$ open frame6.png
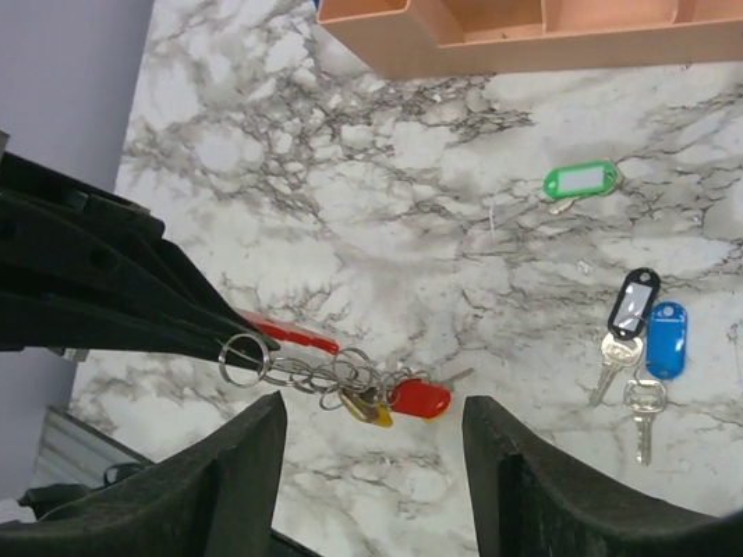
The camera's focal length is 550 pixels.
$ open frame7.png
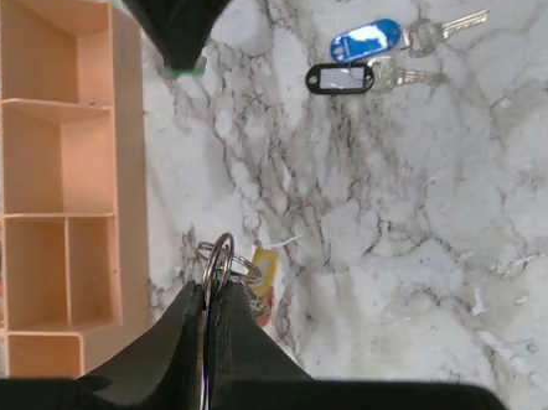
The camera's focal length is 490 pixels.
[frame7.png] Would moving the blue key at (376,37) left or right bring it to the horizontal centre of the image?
left
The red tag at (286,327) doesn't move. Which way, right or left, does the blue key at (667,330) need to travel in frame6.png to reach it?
left
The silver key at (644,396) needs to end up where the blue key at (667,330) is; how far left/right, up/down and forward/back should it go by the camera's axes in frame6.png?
0.011 m to the right, 0.041 m up and 0.006 m back
